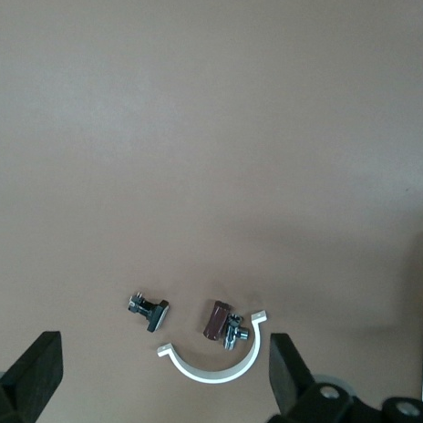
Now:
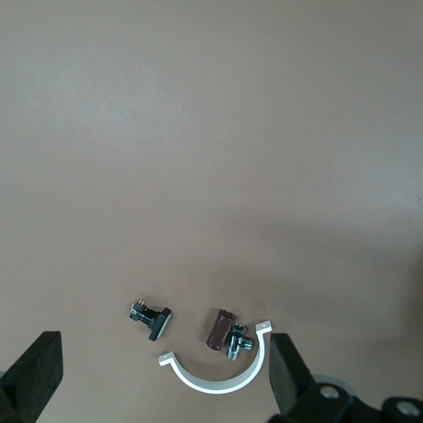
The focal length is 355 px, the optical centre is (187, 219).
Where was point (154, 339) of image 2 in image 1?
[152, 330]
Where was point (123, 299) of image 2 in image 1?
[122, 292]
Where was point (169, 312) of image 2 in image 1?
[166, 304]
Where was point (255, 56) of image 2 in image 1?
[245, 54]
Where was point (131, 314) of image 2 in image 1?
[130, 307]
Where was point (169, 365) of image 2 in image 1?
[167, 355]
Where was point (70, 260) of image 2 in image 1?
[70, 255]
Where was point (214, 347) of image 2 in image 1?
[211, 338]
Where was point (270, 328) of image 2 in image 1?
[265, 318]
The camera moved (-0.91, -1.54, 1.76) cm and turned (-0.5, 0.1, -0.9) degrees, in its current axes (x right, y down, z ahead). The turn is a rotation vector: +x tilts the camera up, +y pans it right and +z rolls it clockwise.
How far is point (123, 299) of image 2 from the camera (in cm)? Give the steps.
Match in image 1: (122, 292)
Lens distortion: small
With the camera's turn undone = (122, 292) rotated by (0.5, -0.1, 0.9) degrees = (120, 288)
Disparity in y = 288 - 299 = -11 px
Pixels from centre = 288 - 219 = 69 px
Depth = (focal length * move down - pixels from centre * move ahead) / disparity = (355 * (-1.54) - 69 * 1.76) / (-11) = (-546.7 - 121.44) / (-11) = -668.14 / (-11) = 60.7 cm
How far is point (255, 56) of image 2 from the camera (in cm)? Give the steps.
Match in image 1: (245, 54)
Lens distortion: small
With the camera's turn undone = (245, 54) rotated by (0.5, -0.1, 0.9) degrees = (247, 51)
Disparity in x = 247 - 255 = -8 px, too small to triangulate
Depth by eye: about 53.2 cm
